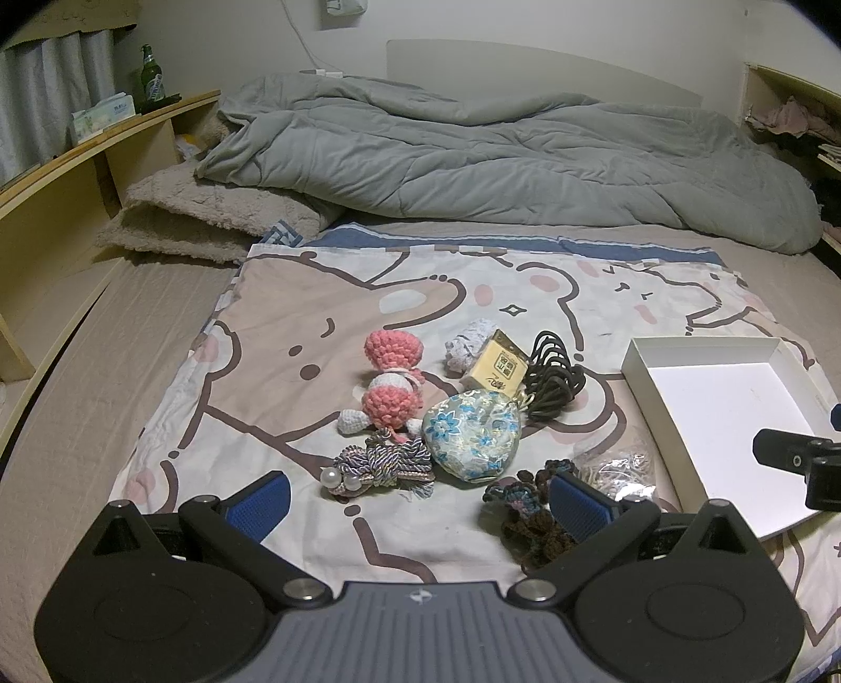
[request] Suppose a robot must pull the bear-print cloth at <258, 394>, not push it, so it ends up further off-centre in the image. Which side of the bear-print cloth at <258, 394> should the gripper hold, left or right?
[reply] Left.
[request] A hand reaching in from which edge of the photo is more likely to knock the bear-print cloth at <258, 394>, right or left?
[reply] Left.
